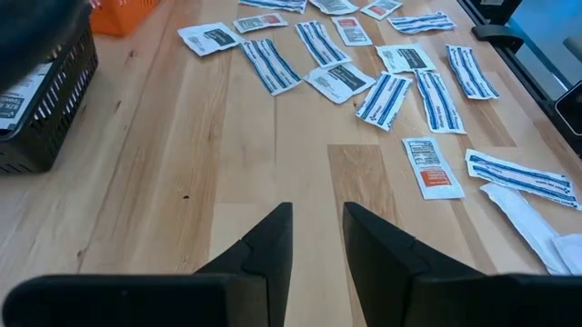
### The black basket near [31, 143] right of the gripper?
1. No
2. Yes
1.

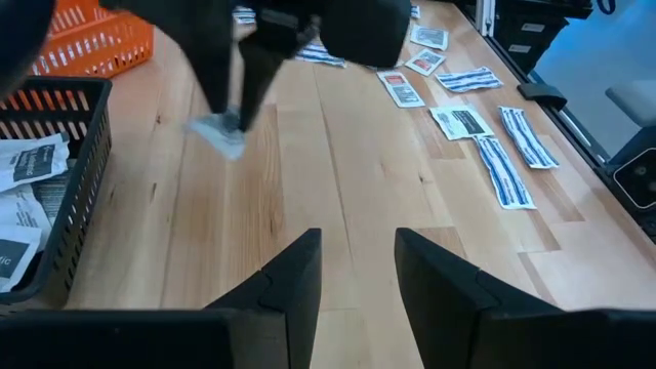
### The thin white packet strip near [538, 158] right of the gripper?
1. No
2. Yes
2.

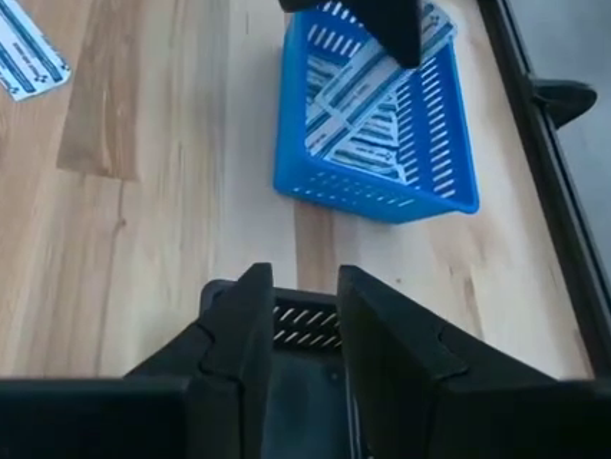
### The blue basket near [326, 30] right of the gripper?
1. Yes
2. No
1.

